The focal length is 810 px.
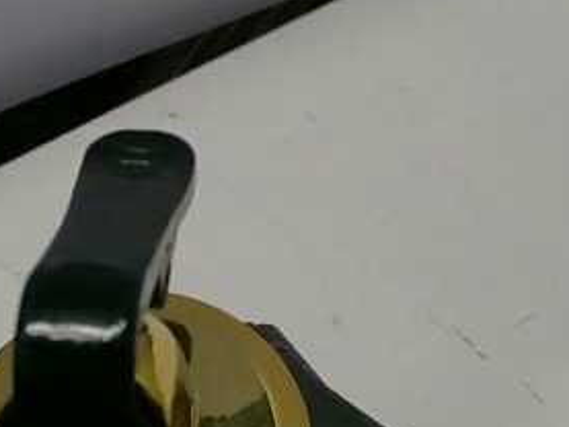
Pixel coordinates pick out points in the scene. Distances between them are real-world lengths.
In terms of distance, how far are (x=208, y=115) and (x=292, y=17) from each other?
0.113 metres

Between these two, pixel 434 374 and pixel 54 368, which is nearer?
pixel 54 368

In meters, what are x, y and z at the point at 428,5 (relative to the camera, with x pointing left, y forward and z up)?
(-0.092, 0.544, 0.135)

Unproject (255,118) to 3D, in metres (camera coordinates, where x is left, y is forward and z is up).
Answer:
(0.018, 0.478, 0.056)

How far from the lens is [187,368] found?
9.7cm

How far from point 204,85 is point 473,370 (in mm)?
223

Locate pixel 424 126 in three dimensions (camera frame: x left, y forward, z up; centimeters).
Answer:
(-8.0, 48.9, 5.1)

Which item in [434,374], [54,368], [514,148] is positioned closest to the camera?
[54,368]

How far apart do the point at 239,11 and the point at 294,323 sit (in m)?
0.227

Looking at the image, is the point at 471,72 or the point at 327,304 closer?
the point at 327,304

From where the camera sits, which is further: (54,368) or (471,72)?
(471,72)

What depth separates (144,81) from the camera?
0.500 meters

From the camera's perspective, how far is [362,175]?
0.464m

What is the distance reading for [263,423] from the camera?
3.85 inches

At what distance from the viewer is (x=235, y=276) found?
0.421 m

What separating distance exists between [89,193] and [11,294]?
335 millimetres

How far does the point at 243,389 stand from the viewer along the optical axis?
102 millimetres

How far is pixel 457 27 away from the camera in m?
0.535

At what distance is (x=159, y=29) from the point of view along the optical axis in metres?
0.502

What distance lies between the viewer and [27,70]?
0.458m

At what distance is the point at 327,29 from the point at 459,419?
25.6 cm

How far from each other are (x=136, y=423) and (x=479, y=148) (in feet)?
1.396

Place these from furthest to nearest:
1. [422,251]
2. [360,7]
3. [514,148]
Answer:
[360,7] → [514,148] → [422,251]
